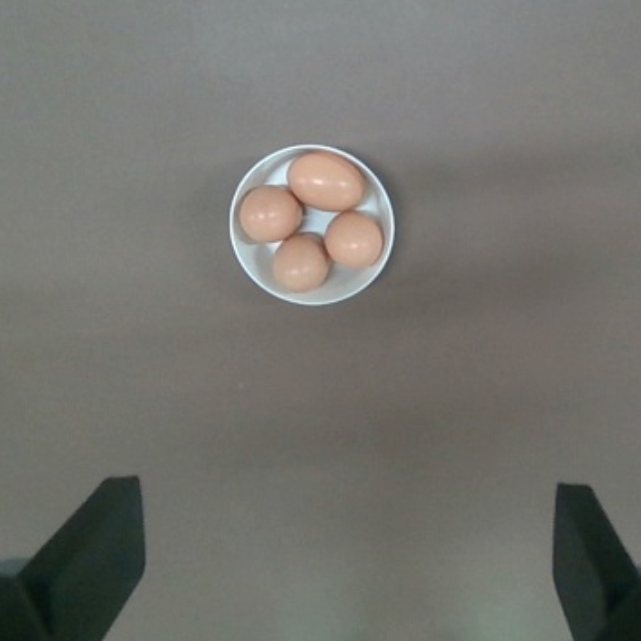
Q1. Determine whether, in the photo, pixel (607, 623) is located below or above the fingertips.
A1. Below.

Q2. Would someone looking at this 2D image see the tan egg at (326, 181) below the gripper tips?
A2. No.

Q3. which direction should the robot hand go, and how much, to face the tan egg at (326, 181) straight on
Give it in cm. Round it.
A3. Left: 4 centimeters / up: 6 centimeters.

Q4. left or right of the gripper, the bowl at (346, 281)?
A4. Left.

